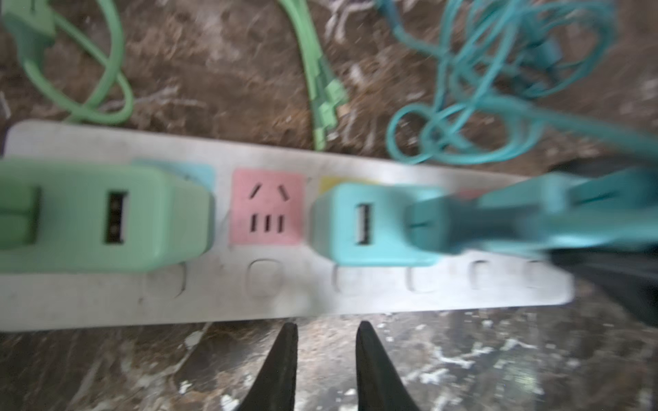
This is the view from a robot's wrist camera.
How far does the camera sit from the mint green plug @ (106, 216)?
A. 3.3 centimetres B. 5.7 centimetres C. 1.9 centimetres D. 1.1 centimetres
B.
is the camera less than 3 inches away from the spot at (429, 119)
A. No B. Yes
A.
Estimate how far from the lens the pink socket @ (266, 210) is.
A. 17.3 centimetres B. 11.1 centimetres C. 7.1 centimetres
B.
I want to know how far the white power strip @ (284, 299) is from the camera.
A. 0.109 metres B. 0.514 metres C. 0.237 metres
A.
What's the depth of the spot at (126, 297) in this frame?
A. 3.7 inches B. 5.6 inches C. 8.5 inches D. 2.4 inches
A.
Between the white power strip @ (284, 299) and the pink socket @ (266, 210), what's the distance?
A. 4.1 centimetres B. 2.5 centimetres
A.
